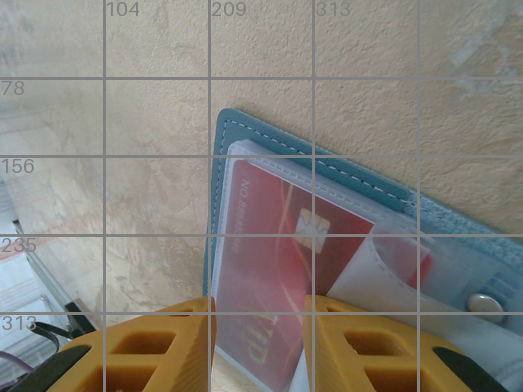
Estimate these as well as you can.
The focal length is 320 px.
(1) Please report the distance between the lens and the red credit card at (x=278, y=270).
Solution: 9.6 cm.
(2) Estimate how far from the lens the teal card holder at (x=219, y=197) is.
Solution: 10.8 cm.
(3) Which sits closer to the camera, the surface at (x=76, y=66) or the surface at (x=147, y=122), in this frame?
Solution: The surface at (x=147, y=122).
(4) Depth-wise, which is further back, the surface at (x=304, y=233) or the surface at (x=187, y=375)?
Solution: The surface at (x=304, y=233).
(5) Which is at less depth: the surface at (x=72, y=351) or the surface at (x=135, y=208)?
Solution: The surface at (x=72, y=351).
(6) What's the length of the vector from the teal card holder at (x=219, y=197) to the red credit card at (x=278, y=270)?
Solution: 3.1 cm.
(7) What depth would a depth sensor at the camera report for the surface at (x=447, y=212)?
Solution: 6.5 cm.
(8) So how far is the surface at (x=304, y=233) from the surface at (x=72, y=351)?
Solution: 5.7 cm.
